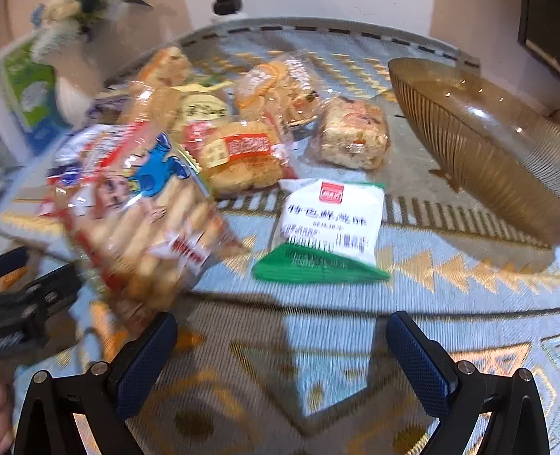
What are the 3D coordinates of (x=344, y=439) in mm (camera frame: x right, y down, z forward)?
(28, 91, 75)

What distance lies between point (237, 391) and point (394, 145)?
0.748 feet

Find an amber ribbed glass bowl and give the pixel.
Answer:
(497, 159)

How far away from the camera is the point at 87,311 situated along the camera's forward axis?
11.7cm

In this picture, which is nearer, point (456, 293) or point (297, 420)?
point (297, 420)

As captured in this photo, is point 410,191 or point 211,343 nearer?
point 211,343

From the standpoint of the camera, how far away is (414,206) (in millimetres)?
157

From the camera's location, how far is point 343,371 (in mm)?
96

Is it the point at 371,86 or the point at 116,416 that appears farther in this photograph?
the point at 371,86

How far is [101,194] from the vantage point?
0.09 meters

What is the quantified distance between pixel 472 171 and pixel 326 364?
133 mm

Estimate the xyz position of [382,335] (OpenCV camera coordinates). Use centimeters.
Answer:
(5.0, 5.2, 10.5)

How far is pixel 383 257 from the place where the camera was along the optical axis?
133 millimetres

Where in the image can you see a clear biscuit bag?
[143,216]

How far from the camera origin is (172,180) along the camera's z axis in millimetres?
103

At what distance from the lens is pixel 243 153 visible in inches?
5.89

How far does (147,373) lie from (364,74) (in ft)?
1.16

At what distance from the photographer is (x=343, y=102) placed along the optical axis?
0.19 m

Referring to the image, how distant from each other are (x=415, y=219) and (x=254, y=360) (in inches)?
5.18
